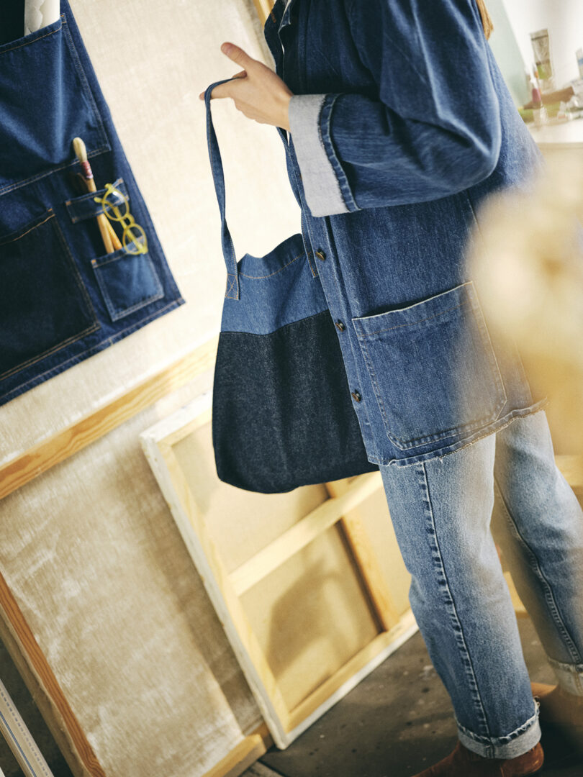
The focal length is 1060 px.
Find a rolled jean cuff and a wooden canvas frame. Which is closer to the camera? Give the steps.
Rolled jean cuff: pixel (505, 742), depth ≈ 179.2 cm
Wooden canvas frame: pixel (264, 565), depth ≈ 223.1 cm
Depths: 179.2 < 223.1
Closer: rolled jean cuff
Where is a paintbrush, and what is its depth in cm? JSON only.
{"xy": [91, 187], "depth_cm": 203.2}
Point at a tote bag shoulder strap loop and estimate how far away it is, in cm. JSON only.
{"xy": [220, 192], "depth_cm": 171.5}
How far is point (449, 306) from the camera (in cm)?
158.7
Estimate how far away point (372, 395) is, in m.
1.65
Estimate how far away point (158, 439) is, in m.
2.08
